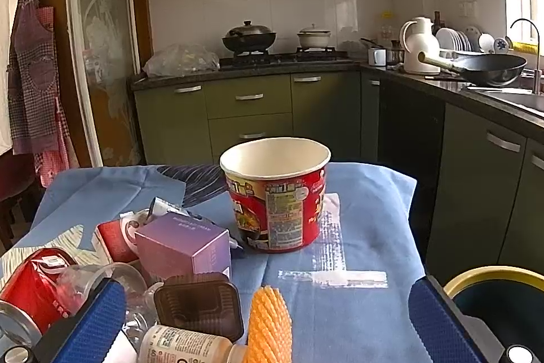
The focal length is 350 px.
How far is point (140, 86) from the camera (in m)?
1.778
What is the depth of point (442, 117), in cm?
103.3
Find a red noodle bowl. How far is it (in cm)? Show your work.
Location: (277, 193)
Edges: (229, 194), (324, 194)
Span in pixels = 324 - 229 = 95 px
True span ≈ 10.8 cm
Depth = focal length * true span / span in pixels = 350 * 10.8 / 95 = 39.8 cm
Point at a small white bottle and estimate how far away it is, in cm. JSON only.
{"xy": [190, 360], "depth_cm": 22.5}
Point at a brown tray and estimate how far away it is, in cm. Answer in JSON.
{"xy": [201, 306], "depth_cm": 27.0}
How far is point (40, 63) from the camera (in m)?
1.114
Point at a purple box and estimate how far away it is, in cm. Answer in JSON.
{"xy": [184, 247], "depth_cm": 29.4}
